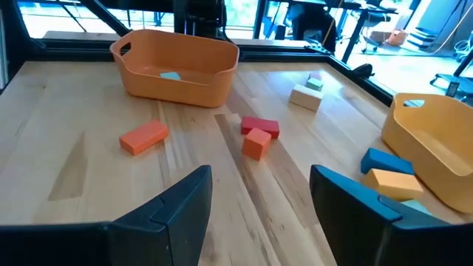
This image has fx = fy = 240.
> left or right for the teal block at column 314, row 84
right
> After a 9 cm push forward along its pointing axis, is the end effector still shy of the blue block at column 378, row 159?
yes
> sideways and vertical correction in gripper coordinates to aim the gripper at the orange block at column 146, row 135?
13.9 cm left; 6.2 cm down
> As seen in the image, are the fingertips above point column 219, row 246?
yes
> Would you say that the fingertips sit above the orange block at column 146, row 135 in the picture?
no
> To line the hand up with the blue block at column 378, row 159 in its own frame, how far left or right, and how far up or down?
18.4 cm right; 9.9 cm down
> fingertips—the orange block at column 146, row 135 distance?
25.8 cm
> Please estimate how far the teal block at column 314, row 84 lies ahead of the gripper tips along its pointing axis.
41.8 cm
